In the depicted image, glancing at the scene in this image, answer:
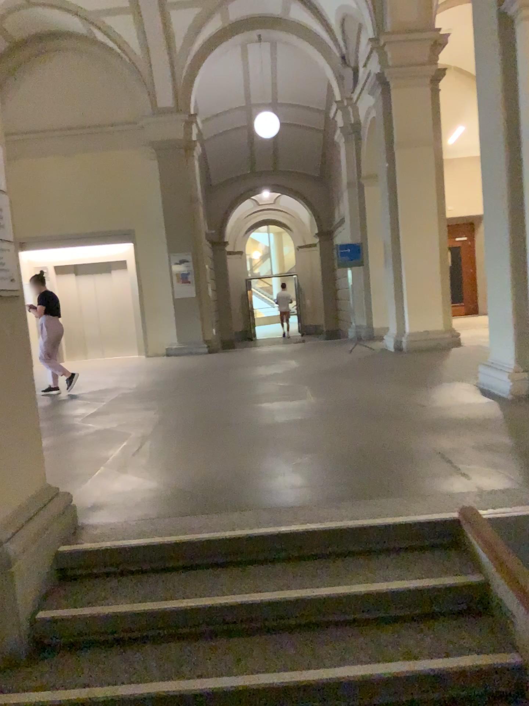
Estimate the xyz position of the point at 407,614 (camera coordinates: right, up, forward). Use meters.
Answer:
(0.57, -1.05, 2.33)

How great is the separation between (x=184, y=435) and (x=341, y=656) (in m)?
2.64

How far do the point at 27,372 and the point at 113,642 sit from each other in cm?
123

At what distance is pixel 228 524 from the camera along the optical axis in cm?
277

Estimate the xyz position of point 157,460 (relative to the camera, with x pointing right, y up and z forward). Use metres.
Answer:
(-0.73, -0.74, 3.94)

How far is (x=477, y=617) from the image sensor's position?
227 cm

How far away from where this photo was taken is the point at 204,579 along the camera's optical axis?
2.49 metres

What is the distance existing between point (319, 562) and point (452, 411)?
249 centimetres

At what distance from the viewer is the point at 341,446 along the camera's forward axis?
3.95m

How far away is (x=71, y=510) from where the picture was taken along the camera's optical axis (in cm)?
286

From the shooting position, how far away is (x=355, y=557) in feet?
8.45

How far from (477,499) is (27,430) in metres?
2.12

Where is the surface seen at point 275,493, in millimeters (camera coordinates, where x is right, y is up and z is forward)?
(53, -762, 3129)

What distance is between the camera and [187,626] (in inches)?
92.8

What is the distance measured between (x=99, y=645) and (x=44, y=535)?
1.69ft

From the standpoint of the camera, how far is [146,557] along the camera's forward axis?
102 inches

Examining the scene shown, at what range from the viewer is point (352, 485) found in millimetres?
3166
